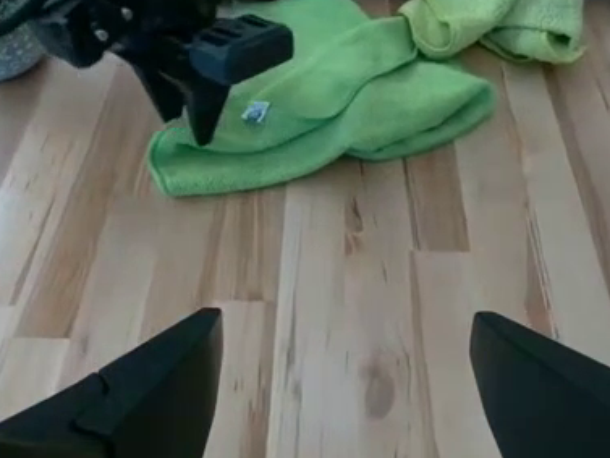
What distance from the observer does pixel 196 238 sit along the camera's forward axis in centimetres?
37.9

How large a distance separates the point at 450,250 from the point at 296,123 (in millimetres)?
153

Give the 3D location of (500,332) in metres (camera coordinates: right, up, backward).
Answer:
(0.035, -0.019, -0.093)

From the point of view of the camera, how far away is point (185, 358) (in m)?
0.081

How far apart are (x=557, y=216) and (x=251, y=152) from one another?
0.771 ft

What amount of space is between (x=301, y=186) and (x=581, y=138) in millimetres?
233

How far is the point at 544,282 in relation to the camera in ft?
1.155

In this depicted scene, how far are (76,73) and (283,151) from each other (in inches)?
8.71

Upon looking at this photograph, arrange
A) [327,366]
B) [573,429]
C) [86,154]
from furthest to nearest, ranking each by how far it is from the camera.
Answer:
[86,154] > [327,366] > [573,429]

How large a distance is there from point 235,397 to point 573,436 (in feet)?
0.860

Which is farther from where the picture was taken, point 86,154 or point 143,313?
point 86,154

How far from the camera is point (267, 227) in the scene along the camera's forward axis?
15.12 inches

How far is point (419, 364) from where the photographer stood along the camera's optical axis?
1.054 feet

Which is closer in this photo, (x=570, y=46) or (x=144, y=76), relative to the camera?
(x=144, y=76)

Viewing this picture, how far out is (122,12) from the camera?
316 mm

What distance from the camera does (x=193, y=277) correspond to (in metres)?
0.360

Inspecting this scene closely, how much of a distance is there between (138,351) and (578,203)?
386mm

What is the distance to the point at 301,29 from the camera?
18.41 inches

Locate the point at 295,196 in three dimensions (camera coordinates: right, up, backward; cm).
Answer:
(-0.7, 2.4, -39.9)

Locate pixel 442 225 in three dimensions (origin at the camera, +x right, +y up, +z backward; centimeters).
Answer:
(10.0, 0.2, -38.1)

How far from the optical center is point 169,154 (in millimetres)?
407

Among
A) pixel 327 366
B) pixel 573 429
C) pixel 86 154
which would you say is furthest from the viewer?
pixel 86 154
